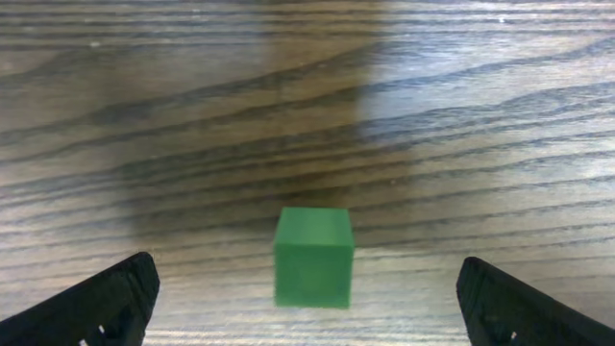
How far should the jaws open to grab the green cube?

2.5 centimetres

longest dimension the green cube
A) 5.4 centimetres
B) 3.5 centimetres

B) 3.5 centimetres

